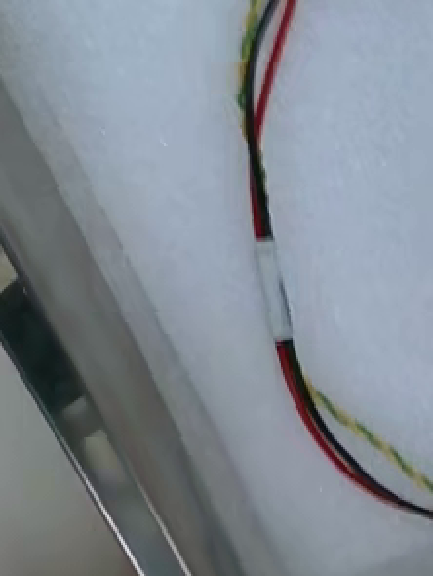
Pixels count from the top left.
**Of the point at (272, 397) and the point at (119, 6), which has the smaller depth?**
point at (119, 6)

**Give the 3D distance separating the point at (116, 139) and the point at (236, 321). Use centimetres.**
4.9

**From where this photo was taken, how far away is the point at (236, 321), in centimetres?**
17.8

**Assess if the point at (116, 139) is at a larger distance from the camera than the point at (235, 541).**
no

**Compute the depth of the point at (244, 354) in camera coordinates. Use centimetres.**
18.0

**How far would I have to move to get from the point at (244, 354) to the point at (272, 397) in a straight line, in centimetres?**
1.3

